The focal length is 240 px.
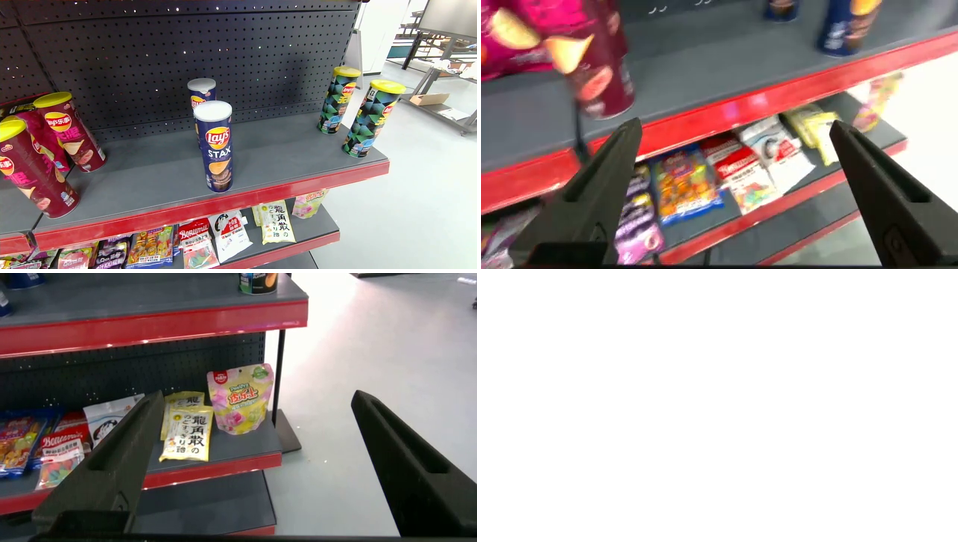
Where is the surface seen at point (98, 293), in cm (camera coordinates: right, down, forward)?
(-24.3, -19.9, 42.0)

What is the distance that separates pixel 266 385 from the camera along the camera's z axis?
656mm

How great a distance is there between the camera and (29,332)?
1.105ft

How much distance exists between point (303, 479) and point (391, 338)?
1.604 m

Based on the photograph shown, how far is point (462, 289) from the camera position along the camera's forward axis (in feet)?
8.936

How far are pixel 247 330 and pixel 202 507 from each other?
0.816 meters

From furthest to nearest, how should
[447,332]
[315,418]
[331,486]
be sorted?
[447,332]
[315,418]
[331,486]

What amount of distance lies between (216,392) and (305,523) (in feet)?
2.558

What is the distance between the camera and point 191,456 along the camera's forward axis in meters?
0.662

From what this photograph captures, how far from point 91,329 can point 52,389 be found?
55.5 centimetres

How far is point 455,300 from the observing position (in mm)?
2559

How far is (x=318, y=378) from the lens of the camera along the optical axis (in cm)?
174.2

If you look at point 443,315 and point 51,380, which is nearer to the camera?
point 51,380

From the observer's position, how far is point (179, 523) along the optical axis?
37.55 inches

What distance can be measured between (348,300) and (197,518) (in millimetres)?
2545

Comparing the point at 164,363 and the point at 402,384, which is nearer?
the point at 164,363

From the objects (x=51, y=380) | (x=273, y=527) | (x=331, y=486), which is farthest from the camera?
(x=331, y=486)

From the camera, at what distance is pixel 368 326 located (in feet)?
7.212

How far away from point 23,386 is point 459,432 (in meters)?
2.064

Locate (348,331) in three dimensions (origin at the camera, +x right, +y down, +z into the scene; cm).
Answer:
(94.2, -67.3, 213.8)

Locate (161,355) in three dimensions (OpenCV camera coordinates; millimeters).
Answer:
(-238, -162, 744)

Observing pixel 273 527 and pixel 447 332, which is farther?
pixel 447 332

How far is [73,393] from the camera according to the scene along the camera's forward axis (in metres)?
0.780
